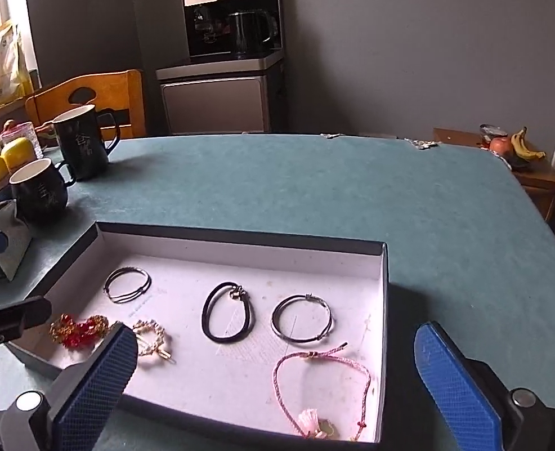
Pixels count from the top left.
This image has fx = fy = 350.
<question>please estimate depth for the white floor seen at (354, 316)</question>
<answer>0.26 metres.</answer>
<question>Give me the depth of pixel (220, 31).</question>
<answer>1.25 metres.</answer>
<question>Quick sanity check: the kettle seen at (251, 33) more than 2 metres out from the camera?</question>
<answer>Nope.</answer>
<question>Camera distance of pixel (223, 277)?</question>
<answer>0.31 metres.</answer>
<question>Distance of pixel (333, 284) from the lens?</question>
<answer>0.29 metres.</answer>
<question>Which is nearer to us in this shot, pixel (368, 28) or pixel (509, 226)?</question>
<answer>Pixel (509, 226).</answer>
